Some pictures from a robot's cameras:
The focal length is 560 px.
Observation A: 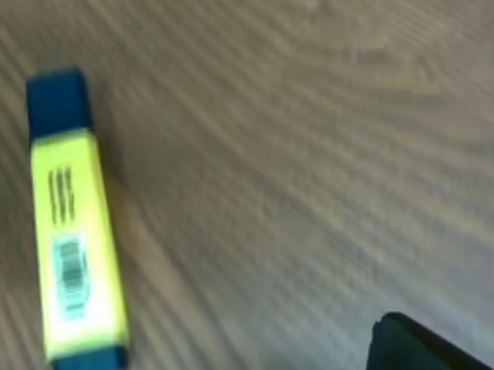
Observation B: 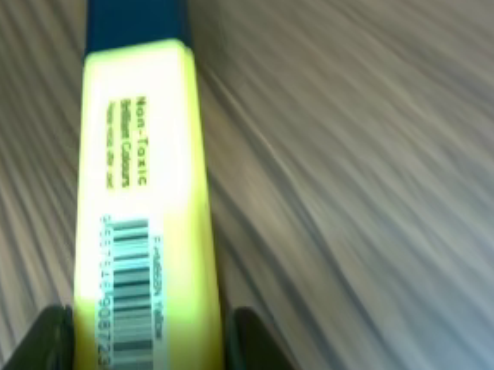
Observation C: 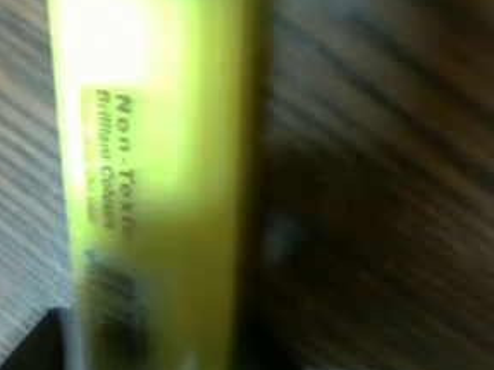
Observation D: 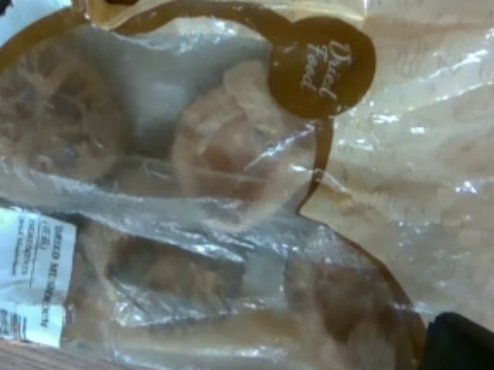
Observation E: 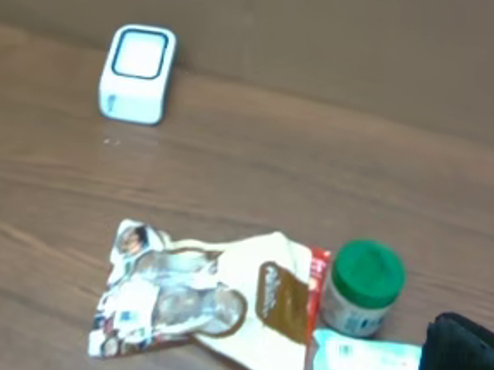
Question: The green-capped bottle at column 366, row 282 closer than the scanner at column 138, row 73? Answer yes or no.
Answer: yes

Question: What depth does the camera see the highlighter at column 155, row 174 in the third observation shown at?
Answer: roughly 7.1cm

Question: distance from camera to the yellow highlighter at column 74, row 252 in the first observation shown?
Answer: roughly 17.6cm

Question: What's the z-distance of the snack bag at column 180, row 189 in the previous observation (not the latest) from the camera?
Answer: roughly 13.9cm

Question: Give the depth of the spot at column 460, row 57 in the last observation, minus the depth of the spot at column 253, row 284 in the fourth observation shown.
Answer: 58.7cm

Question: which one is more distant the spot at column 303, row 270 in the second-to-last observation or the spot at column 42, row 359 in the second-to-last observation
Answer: the spot at column 42, row 359 in the second-to-last observation

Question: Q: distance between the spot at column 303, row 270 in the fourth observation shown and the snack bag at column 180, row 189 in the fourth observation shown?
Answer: roughly 3.6cm

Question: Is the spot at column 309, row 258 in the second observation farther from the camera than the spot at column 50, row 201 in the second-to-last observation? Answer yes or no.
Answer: no

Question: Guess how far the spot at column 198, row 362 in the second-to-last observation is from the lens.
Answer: roughly 15.2cm

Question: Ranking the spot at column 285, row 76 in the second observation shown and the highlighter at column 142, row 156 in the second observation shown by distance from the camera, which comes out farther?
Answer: the spot at column 285, row 76 in the second observation shown

